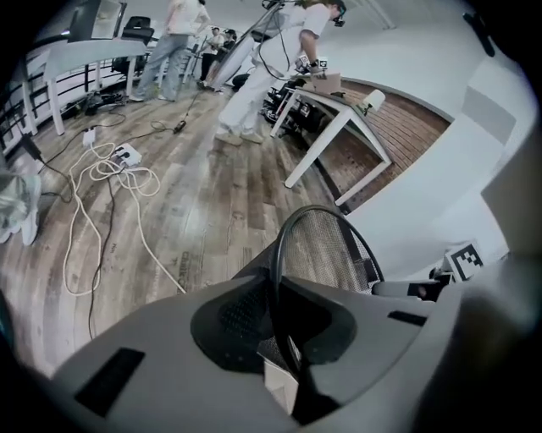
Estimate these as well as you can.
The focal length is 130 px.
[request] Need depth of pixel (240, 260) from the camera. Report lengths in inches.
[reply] 21.0 in from the camera.
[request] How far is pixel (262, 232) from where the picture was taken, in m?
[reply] Pixel (262, 232) sits about 0.674 m away.
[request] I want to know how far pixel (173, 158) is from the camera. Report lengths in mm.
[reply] Its depth is about 652 mm.
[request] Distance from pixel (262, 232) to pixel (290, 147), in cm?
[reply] Estimated: 158.0 cm.
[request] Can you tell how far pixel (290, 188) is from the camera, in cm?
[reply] 107.6 cm.
